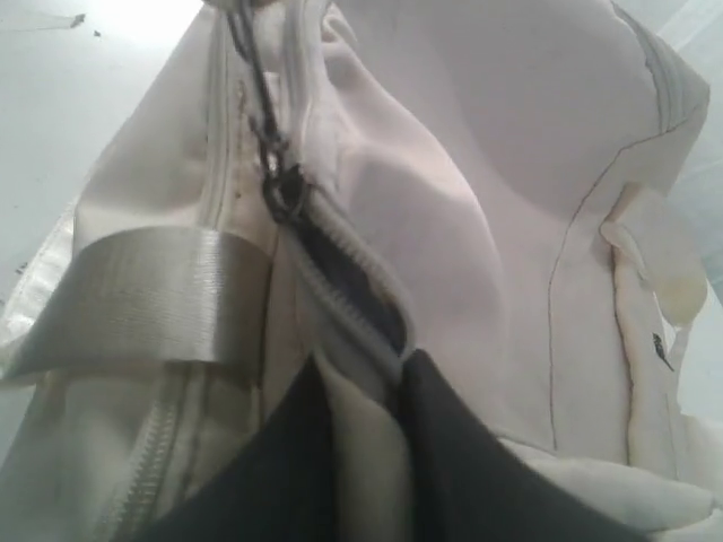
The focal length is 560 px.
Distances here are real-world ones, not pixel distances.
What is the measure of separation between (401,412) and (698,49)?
0.921 meters

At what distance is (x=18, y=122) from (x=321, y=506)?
334mm

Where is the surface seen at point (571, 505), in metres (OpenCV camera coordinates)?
(0.024, 0.030, 0.065)

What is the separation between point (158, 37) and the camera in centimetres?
42.0

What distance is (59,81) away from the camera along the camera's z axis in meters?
0.355

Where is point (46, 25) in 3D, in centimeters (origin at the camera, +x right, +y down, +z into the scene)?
(-20.9, -14.7, 37.4)

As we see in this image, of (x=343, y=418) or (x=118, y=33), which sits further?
(x=118, y=33)

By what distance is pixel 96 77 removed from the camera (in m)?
0.371

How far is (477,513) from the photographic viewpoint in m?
0.063

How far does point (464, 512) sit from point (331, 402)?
36mm

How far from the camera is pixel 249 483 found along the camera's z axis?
2.83 inches

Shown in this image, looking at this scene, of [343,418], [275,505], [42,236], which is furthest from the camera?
[42,236]

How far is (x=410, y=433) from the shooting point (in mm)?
93

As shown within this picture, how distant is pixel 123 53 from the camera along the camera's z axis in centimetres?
39.5

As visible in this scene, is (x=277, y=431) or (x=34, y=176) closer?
(x=277, y=431)

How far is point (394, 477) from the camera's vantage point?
9.0cm

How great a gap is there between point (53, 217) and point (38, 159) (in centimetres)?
4.0
